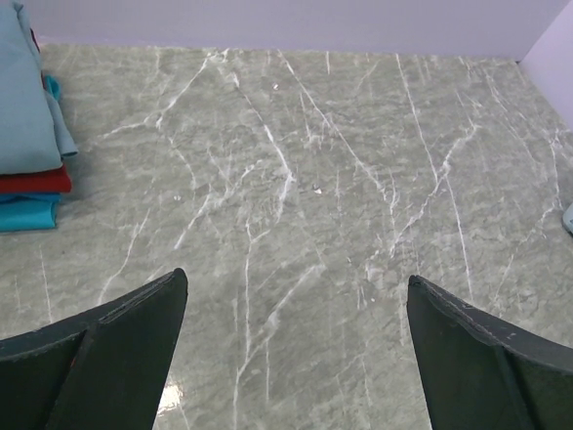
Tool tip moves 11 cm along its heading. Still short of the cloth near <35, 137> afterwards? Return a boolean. true
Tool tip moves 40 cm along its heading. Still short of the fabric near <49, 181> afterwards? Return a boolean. false
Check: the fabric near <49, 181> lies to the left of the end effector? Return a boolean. true
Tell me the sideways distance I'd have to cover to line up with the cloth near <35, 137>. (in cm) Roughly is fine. left 23 cm
